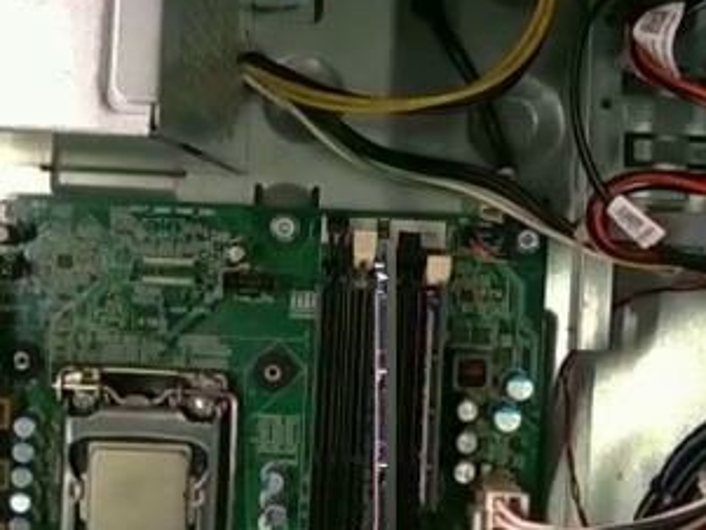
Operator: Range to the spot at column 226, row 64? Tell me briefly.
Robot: Estimated at 0.226 m.
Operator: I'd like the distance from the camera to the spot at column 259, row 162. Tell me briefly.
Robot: Depth: 0.285 m.
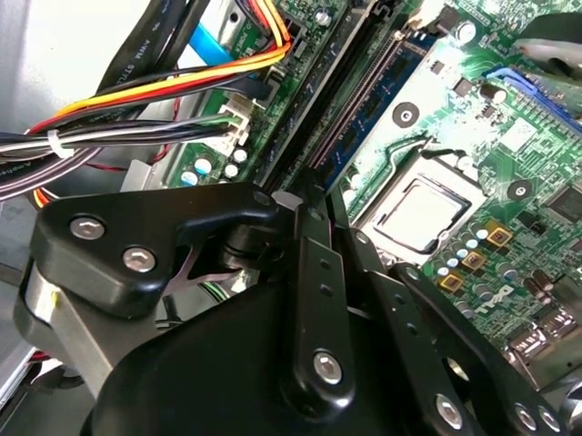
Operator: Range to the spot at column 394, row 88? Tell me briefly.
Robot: Estimated at 0.149 m.
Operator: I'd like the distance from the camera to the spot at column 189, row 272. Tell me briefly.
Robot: Depth: 0.107 m.
